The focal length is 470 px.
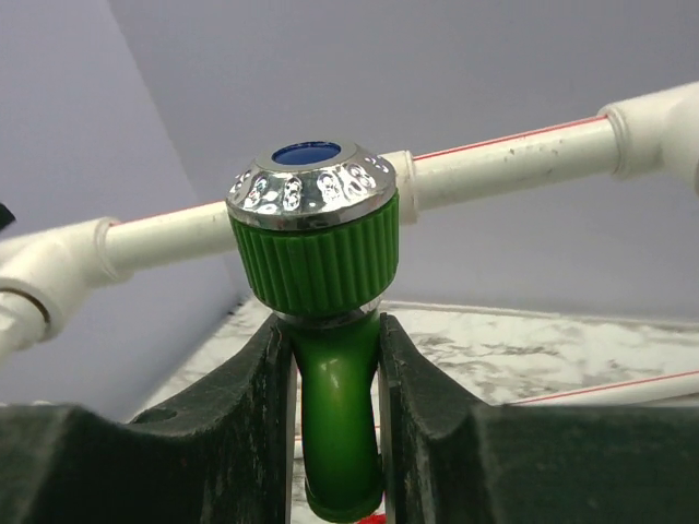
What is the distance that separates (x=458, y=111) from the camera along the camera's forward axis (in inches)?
23.80

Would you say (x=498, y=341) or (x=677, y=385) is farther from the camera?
(x=498, y=341)

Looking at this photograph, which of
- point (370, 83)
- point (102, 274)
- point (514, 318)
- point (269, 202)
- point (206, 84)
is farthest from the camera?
point (206, 84)

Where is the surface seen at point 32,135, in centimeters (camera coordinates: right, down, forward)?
(-43.0, -17.1, 64.3)

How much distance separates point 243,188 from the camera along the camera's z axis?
9.9 centimetres

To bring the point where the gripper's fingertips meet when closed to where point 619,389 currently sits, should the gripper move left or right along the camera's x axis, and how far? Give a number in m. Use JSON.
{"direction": "right", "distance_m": 0.302}

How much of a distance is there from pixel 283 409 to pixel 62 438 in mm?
71

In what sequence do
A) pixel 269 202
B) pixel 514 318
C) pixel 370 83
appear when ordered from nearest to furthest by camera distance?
pixel 269 202 < pixel 370 83 < pixel 514 318

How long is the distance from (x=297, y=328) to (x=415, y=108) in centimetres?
56.2

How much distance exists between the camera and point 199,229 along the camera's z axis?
21.7cm

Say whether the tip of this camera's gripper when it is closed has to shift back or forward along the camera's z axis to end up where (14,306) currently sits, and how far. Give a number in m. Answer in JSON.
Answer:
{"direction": "forward", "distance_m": 0.046}

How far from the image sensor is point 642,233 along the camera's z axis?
1.913 ft

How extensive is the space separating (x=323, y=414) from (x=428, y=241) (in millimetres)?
633

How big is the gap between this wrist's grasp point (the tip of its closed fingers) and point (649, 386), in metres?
0.504

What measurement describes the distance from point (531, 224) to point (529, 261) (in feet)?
0.196

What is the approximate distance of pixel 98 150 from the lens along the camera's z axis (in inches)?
28.73

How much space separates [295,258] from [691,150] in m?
0.159

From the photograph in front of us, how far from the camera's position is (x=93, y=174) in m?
0.722

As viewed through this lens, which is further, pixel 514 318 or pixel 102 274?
pixel 514 318

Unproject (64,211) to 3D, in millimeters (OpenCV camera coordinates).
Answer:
(-409, -73, 682)

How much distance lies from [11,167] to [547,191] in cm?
70.0

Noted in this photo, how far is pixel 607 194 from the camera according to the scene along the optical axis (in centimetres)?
57.7

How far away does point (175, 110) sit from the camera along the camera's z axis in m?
0.813

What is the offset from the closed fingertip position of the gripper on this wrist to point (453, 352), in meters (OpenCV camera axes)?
(0.152, 0.109, 0.524)

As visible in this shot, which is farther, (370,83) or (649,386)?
(370,83)

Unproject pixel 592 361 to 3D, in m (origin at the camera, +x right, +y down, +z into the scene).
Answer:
(0.308, 0.127, 0.592)

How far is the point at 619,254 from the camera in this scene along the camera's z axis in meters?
0.610
